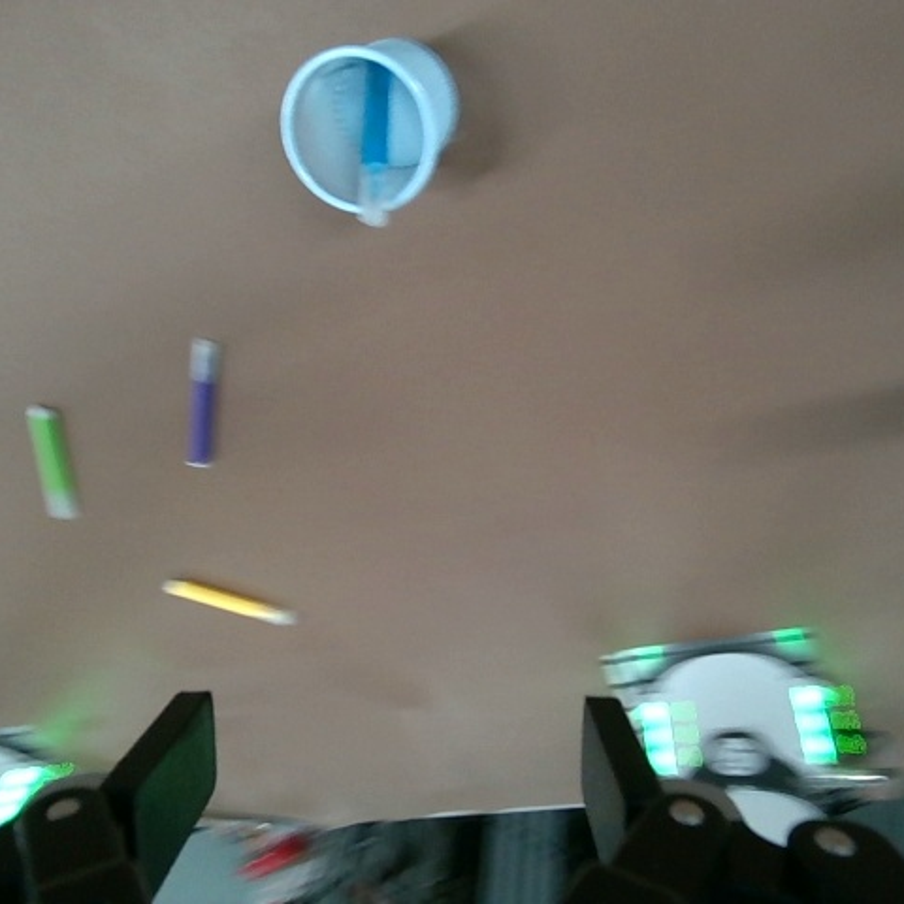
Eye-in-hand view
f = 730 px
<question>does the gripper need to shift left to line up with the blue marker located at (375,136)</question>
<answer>yes</answer>
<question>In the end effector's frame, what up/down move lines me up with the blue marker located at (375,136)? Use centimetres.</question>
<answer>22.0 cm up</answer>
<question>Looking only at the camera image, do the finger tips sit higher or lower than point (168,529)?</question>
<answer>lower</answer>
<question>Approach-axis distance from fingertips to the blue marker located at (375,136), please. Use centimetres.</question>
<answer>30.5 cm</answer>
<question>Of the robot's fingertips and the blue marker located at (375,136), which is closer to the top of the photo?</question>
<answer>the blue marker located at (375,136)</answer>
